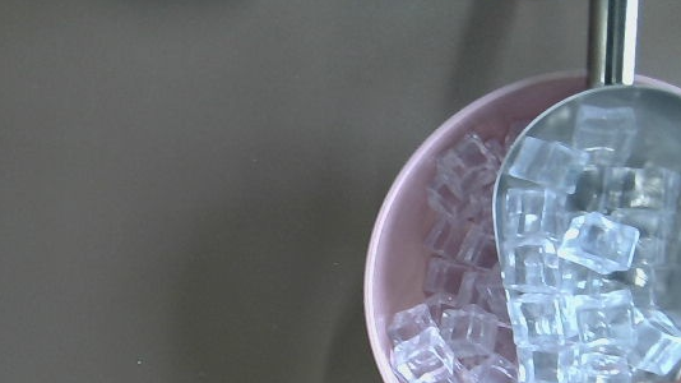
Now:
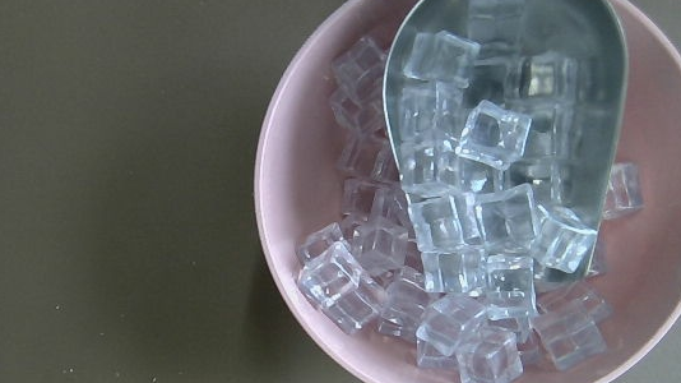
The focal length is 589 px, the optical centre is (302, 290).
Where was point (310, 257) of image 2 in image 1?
[401, 338]
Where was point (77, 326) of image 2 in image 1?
[156, 381]
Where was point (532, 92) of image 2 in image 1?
[636, 202]
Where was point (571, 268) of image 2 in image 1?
[664, 371]
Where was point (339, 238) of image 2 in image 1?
[430, 320]
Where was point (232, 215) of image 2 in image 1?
[314, 282]
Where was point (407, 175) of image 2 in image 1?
[508, 273]
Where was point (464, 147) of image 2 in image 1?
[566, 249]
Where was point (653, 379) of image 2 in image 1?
out of view
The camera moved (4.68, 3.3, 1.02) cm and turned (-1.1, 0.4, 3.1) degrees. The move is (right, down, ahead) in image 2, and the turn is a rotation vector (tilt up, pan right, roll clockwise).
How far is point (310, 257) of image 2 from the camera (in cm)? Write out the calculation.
Same point in image 1: (401, 338)
Lens distortion: small
With the camera's turn undone = (401, 338) rotated by (1.1, -0.4, -3.1) degrees = (399, 321)
Disparity in x = 399 - 310 = 89 px
Pixels from centre = 399 - 302 = 97 px
Depth = (focal length * move right - pixels from centre * move ahead) / disparity = (589 * 4.68 - 97 * 1.02) / 89 = (2756.52 - 98.94) / 89 = 2657.58 / 89 = 29.9 cm
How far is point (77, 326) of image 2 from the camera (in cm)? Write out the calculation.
Same point in image 1: (156, 381)
Lens distortion: small
With the camera's turn undone = (156, 381) rotated by (1.1, -0.4, -3.1) degrees = (157, 377)
Disparity in x = 157 - 77 = 80 px
Pixels from centre = 157 - 302 = -145 px
Depth = (focal length * move right - pixels from centre * move ahead) / disparity = (589 * 4.68 - (-145) * 1.02) / 80 = (2756.52 - (-147.9)) / 80 = 2904.42 / 80 = 36.3 cm
